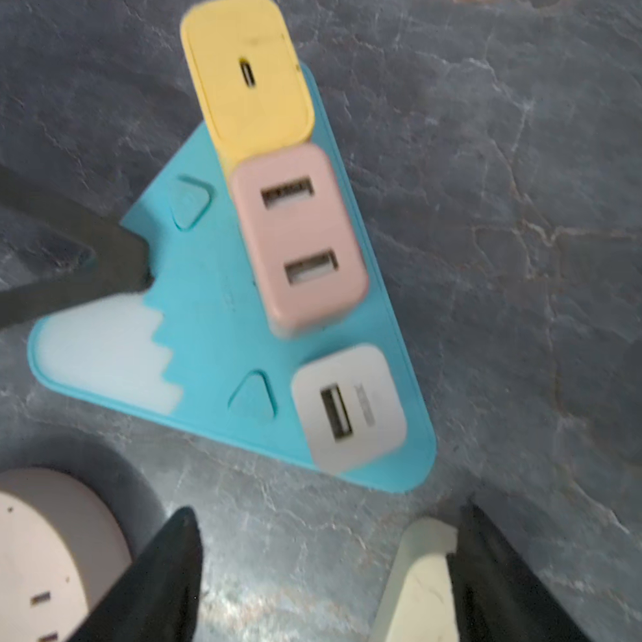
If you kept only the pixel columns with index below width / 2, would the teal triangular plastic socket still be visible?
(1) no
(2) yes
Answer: (2) yes
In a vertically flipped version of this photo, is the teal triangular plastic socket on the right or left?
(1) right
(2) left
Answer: (2) left
